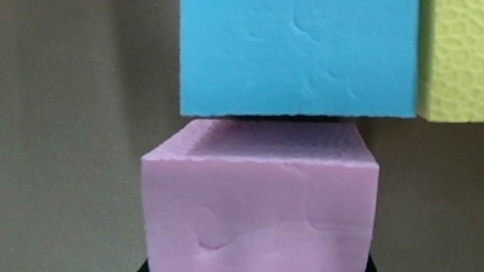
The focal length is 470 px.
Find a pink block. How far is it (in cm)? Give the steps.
Position in the image: (260, 207)
Opposite edges: (148, 250), (368, 250)
Size in pixels = 368 - 148 = 220 px
True size ≈ 5.6 cm
Depth = focal length * true size / size in pixels = 470 * 5.6 / 220 = 12.0 cm
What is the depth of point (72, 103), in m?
0.176
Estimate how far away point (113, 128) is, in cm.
17.7
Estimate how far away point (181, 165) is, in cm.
11.6
